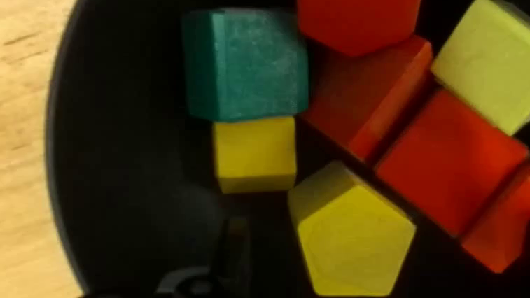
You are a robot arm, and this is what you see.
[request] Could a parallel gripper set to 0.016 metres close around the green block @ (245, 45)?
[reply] no
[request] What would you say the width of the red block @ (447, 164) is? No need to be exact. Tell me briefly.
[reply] Something like 0.03 metres.
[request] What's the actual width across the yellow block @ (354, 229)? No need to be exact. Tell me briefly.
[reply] Something like 0.03 metres.
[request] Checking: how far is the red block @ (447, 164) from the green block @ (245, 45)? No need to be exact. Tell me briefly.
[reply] About 0.07 metres, straight-line.
